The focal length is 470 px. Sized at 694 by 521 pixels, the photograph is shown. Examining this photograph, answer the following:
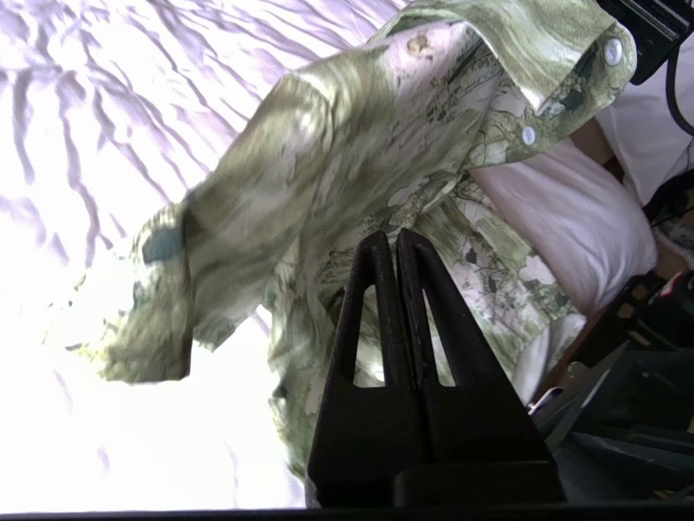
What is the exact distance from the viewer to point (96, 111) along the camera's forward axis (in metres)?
0.588

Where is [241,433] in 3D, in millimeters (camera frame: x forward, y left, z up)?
(468, 107, -174)

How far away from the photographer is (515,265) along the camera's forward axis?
0.622m

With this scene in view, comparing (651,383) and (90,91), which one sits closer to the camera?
(651,383)

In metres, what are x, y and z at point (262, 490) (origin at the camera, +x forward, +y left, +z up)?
(0.455, 0.083, -0.225)

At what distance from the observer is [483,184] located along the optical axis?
68.5 cm

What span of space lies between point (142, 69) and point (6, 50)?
160 mm

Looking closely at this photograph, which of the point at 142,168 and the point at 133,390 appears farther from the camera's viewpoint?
the point at 142,168

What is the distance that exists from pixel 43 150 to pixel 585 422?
61.6cm

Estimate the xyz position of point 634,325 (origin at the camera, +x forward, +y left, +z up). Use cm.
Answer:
(65.8, -40.6, -9.3)

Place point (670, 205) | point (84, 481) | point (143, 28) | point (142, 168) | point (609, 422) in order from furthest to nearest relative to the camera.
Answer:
point (670, 205) > point (143, 28) > point (142, 168) > point (84, 481) > point (609, 422)

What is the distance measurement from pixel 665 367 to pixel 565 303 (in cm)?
27.0

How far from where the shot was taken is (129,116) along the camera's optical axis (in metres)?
0.596

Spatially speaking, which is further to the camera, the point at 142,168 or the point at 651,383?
the point at 142,168

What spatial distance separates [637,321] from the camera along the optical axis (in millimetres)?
657

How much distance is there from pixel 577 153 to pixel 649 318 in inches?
11.22

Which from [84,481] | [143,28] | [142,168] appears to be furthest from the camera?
[143,28]

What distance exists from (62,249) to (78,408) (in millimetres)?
171

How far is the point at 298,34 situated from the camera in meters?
0.723

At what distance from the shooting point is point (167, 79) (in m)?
0.637

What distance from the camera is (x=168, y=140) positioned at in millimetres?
593

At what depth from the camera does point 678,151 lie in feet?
3.799

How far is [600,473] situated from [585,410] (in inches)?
1.70
